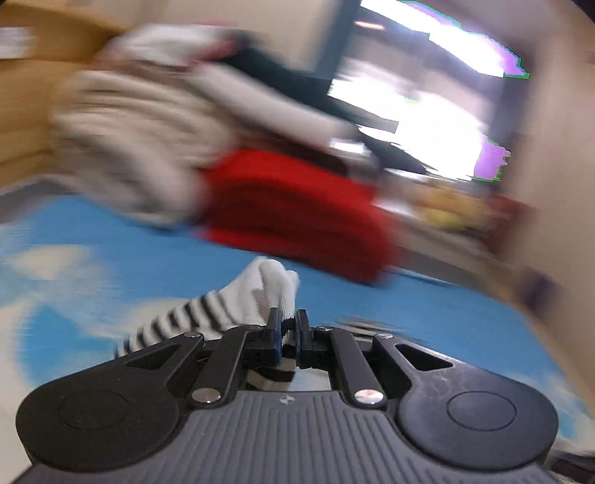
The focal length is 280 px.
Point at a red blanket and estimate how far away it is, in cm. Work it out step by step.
Position in the image: (275, 204)
Endpoints: (211, 188), (387, 236)
Size in the image = √((387 - 211)² + (236 - 188)²) = 182 px
True size ≈ 47.4 cm
Distance = focal length × true size / size in the image = 280 × 47.4 / 182 = 72.9 cm
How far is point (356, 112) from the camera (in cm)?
78.2
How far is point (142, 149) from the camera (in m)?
0.597
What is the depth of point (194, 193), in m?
0.670
